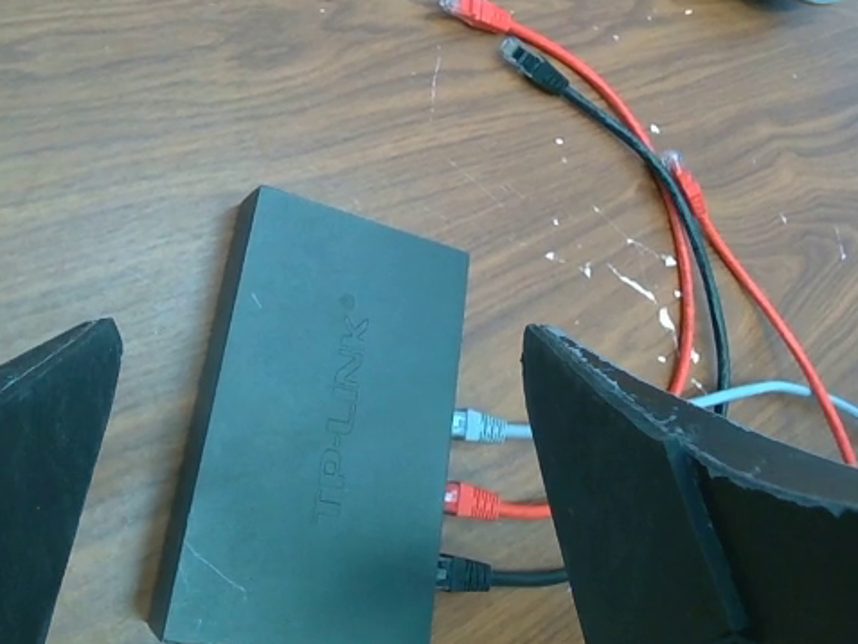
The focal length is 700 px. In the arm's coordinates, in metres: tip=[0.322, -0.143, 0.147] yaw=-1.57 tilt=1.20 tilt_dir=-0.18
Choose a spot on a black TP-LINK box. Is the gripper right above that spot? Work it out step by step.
Black TP-LINK box: at (303, 536)
Going straight down, the gripper lands at: (182, 391)
Error right in the picture ≈ 0.041 m
Error up in the picture ≈ -0.051 m
Picture right, in the arm's axes = (cos(yaw), sin(yaw)) = (cos(-1.57), sin(-1.57)) = (0.001, -1.000)
Picture up, in the arm's axes = (-sin(yaw), cos(yaw)) = (1.000, 0.001)
Move = error right · picture right + error up · picture up = 0.041 · (0.001, -1.000) + (-0.051) · (1.000, 0.001) = (-0.051, -0.041) m
Goal = tip + move = (0.322, -0.143) + (-0.051, -0.041) = (0.271, -0.184) m
Distance to move = √((-0.051)² + (-0.041)²) = 0.065 m
Lined up (within 0.02 m)? 0.065 ≥ 0.02, so no
